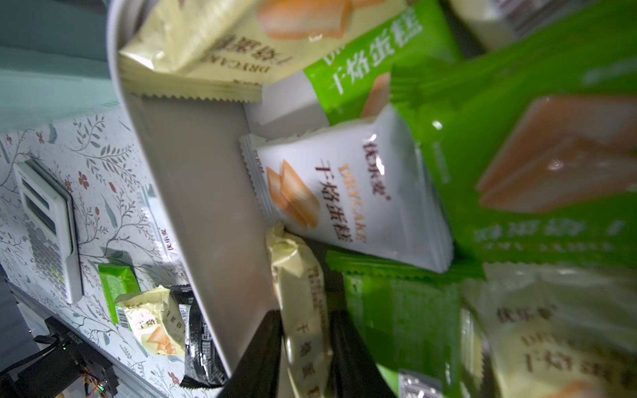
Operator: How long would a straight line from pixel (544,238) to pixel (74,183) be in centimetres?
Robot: Roughly 33.9 cm
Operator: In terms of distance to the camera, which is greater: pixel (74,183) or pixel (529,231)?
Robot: Pixel (74,183)
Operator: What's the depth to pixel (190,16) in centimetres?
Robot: Roughly 5.0 cm
